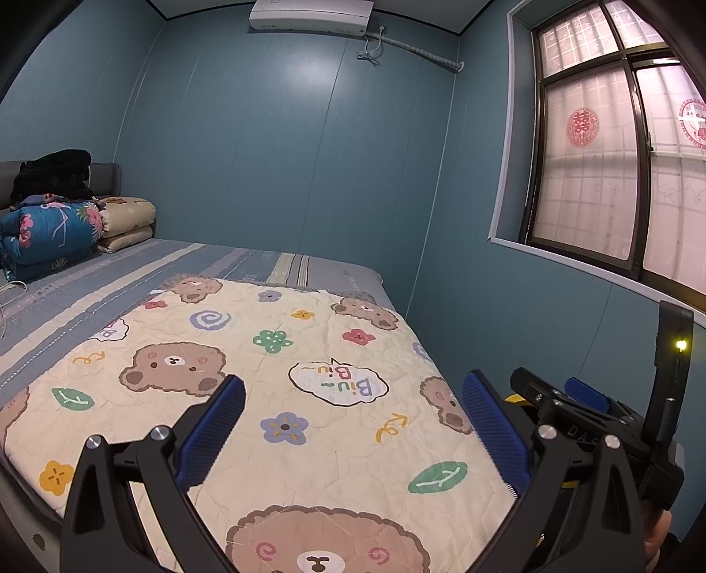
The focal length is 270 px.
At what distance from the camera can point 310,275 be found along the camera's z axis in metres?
1.400

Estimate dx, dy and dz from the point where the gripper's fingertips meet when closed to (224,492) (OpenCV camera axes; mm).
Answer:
(-156, 202, 112)

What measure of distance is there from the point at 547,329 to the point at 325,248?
1497 millimetres

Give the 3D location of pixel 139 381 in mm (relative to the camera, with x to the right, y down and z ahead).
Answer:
(-397, 153, 371)

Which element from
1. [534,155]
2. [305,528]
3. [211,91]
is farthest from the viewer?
[211,91]

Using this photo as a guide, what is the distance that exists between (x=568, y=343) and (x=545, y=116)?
3.614 ft

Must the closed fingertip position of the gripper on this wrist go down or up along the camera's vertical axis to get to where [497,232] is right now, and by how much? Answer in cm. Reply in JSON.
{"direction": "up", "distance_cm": 33.4}

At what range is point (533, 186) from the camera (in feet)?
3.198

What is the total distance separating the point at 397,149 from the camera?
1.670m

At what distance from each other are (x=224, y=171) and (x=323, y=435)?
1.887m

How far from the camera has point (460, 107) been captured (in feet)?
4.690

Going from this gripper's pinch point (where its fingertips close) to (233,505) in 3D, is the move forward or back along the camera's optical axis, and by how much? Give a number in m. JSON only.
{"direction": "forward", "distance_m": 0.097}

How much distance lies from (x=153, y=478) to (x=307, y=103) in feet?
6.769

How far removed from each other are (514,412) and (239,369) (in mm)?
523

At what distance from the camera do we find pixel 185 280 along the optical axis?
856mm

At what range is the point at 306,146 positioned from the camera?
162.7 cm

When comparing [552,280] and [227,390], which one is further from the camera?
[552,280]

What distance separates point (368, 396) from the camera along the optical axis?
503 mm

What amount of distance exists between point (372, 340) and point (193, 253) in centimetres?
133.7

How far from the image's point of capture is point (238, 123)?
1.517m

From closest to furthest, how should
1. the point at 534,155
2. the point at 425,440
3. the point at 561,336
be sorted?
the point at 425,440 → the point at 561,336 → the point at 534,155

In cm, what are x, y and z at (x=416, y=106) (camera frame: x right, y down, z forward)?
(46.5, -139.7, 156.5)

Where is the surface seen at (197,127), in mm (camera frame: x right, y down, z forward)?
(-1166, -1293, 1479)

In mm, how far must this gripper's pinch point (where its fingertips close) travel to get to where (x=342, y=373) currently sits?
447

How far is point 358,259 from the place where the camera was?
191.1 centimetres

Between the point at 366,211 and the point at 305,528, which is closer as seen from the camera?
the point at 305,528

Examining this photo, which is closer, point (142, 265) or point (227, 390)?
point (227, 390)
